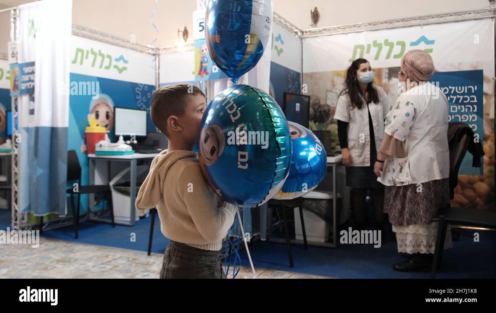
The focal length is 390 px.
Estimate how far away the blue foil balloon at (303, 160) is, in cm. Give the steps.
Edges: (298, 123), (282, 200)
Real size ≈ 24.0 cm
Size in the image = √((298 − 282)² + (200 − 123)²) = 79 px
Depth = focal length × real size / size in the image = 390 × 24.0 / 79 = 118.5 cm
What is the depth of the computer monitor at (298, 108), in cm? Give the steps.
Edges: (307, 95), (307, 128)
Real size ≈ 30.2 cm
Size in the image = 128 − 95 = 33 px
Depth = focal length × real size / size in the image = 390 × 30.2 / 33 = 356.9 cm
